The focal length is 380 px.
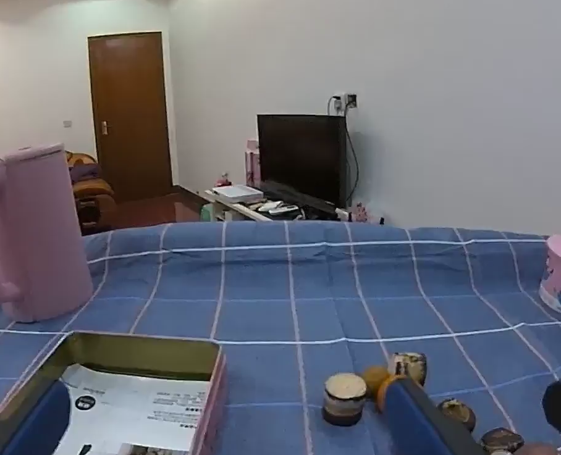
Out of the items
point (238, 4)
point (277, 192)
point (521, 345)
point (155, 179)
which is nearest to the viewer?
point (521, 345)

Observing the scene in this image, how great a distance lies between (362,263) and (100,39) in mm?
4402

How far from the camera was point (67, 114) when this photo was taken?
11.901 ft

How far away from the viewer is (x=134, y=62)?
392.9cm

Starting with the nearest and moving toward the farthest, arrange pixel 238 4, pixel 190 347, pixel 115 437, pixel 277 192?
pixel 115 437
pixel 190 347
pixel 277 192
pixel 238 4

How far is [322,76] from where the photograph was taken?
1.935m

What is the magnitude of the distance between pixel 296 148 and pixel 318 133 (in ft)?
0.670

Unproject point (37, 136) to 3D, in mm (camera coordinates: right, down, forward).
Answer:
(-2629, -1105, 3474)

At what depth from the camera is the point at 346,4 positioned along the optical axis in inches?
64.51

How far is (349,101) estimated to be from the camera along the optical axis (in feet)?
5.876

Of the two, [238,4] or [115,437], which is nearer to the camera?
[115,437]

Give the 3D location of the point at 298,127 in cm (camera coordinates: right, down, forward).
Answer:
(10.2, -53.0, 195.7)

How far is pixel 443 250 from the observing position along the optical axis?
516mm

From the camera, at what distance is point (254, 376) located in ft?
1.050

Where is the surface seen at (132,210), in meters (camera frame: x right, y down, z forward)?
(-1.606, -0.206, 3.909)

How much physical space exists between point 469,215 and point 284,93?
1408 millimetres

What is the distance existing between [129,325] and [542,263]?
609mm

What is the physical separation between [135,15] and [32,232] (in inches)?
176.02

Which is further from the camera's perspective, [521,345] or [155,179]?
[155,179]

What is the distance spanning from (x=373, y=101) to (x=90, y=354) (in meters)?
1.651

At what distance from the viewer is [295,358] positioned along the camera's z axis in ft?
1.143

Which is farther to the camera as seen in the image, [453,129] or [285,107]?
[285,107]

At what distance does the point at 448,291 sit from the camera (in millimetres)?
480
